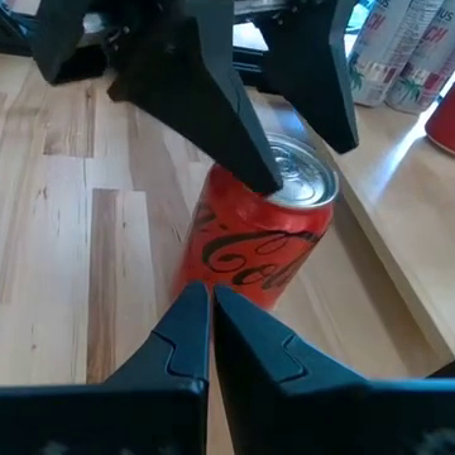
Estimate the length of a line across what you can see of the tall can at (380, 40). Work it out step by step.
Real span ≈ 5.5 cm
Opposite edges: (361, 29), (408, 56)
Apparent span = √((408 - 361)² + (56 - 29)²) = 54 px
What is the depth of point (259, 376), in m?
0.064
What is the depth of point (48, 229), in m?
0.300
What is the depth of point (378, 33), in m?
0.393
